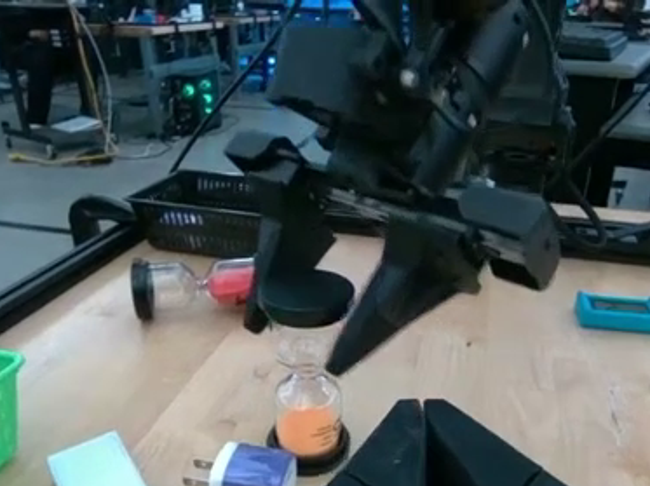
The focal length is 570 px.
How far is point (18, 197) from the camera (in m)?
3.072
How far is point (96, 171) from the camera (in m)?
3.523
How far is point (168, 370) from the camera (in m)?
0.374
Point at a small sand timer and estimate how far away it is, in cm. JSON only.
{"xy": [304, 297], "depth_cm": 26.7}
